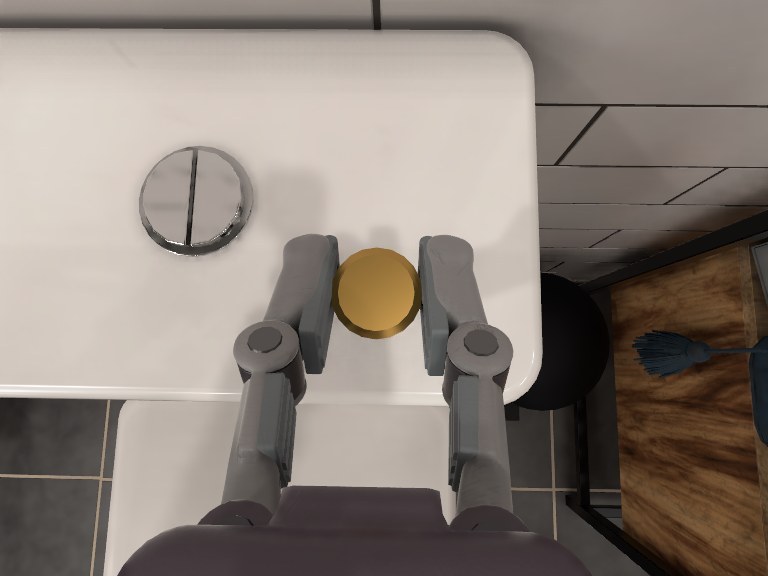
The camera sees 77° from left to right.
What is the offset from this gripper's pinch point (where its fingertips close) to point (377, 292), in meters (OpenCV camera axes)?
(0.000, 0.002, -0.007)

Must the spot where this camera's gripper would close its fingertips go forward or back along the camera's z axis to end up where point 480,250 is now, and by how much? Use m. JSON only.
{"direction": "forward", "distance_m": 0.101}

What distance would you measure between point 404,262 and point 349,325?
2.0 centimetres

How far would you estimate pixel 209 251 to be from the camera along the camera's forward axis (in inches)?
8.73

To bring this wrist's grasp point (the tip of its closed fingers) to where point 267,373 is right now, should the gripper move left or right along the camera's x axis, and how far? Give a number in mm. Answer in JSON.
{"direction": "left", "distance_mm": 20}

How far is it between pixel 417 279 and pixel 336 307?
2.0cm

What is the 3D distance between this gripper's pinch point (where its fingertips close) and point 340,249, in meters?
0.105

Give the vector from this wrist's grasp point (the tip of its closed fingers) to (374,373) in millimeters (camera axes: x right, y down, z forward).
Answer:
(-3, 38, 94)

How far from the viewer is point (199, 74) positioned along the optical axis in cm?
23.7

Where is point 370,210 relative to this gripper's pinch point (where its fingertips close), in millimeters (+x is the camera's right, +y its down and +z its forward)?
(-5, -36, 105)

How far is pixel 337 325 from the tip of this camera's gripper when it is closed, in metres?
0.100

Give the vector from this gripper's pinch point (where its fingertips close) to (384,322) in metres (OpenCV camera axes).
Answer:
(0.002, 0.009, -0.008)

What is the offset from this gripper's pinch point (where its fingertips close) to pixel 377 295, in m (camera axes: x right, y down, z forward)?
(0.000, 0.002, -0.007)

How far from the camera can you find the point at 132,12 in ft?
0.787

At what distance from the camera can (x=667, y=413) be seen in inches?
24.93

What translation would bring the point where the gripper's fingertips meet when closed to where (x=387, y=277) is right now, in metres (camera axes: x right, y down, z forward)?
(0.002, -0.002, -0.007)

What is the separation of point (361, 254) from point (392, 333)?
0.79 inches

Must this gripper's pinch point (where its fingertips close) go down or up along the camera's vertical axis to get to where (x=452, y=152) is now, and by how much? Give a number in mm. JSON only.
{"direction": "up", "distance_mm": 64}

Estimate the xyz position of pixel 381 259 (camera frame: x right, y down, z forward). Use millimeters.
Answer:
(-1, -7, 114)

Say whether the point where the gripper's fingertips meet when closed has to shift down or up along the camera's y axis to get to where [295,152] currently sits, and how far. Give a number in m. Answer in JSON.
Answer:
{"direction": "up", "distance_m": 0.064}
